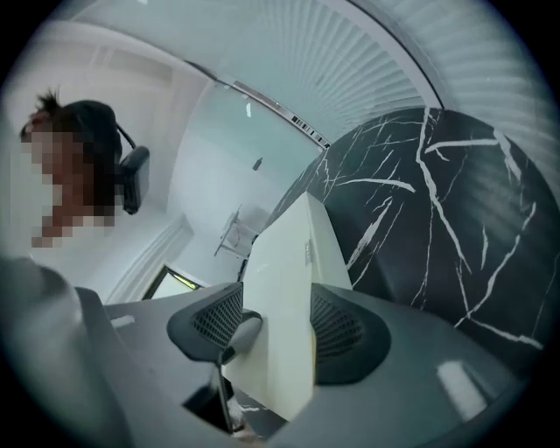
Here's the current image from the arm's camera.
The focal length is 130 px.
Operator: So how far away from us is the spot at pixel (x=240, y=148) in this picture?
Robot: Its depth is about 182 cm.
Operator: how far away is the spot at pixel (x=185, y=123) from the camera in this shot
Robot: Maybe 165 cm.
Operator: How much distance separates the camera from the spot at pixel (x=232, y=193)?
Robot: 228 cm or so.
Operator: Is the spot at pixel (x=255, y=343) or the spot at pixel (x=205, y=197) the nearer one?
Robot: Should be the spot at pixel (x=255, y=343).
